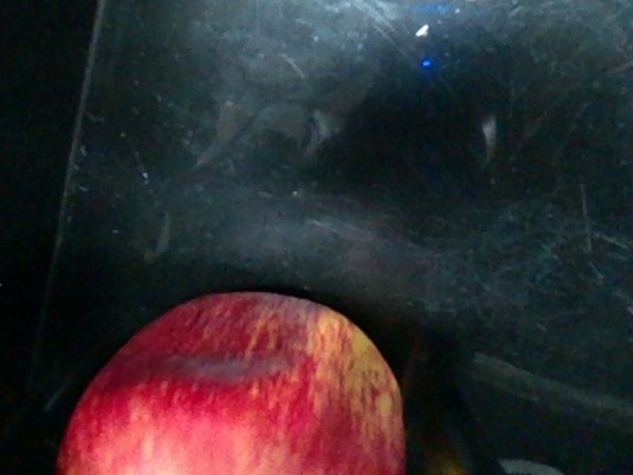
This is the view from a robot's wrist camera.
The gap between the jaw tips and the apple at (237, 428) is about 0.064 metres.
